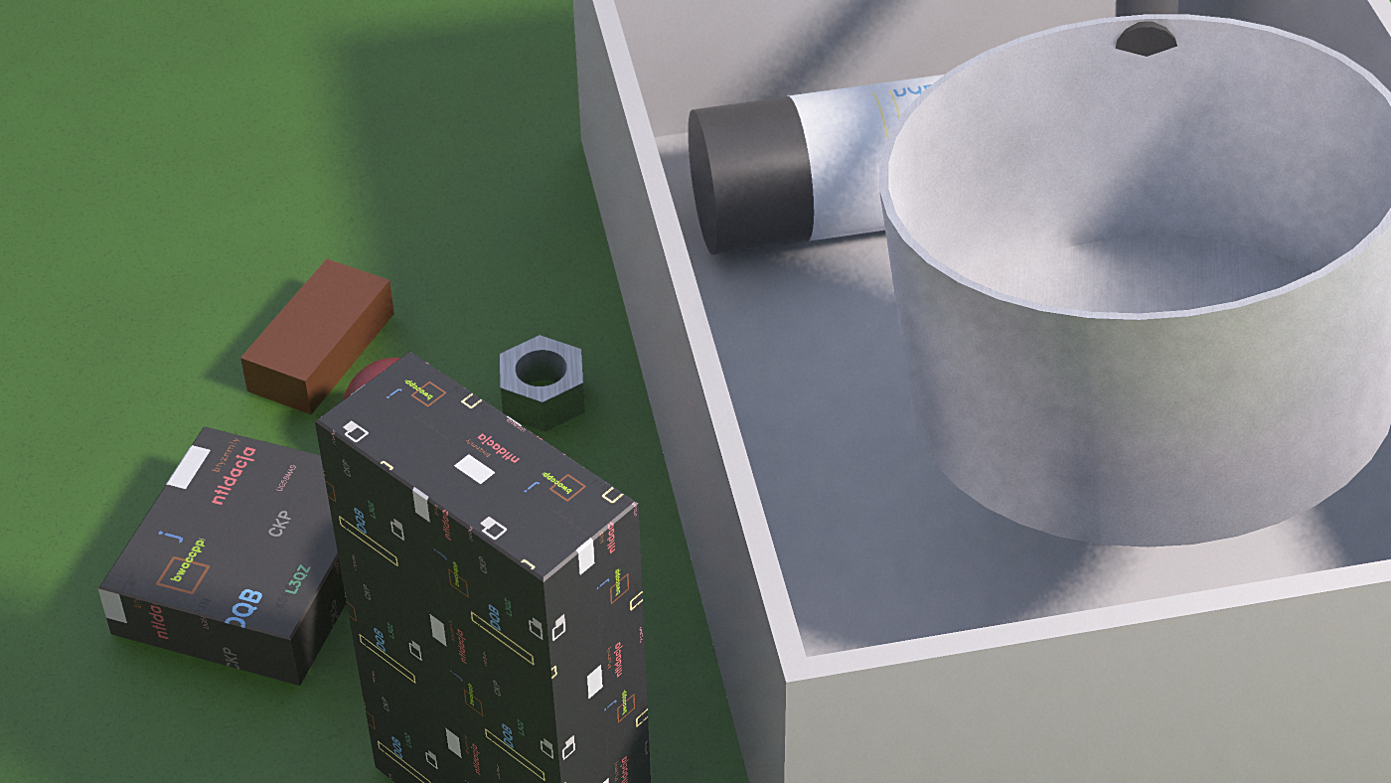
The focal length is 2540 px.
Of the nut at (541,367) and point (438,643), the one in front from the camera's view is point (438,643).
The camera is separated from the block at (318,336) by 100.1 centimetres.
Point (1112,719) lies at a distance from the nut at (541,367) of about 30.3 centimetres.
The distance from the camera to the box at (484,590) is 73.8 centimetres.
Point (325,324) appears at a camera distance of 100.6 centimetres.
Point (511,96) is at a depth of 113.4 centimetres.
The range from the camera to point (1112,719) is 79.8 centimetres.
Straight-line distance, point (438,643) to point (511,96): 40.9 centimetres.
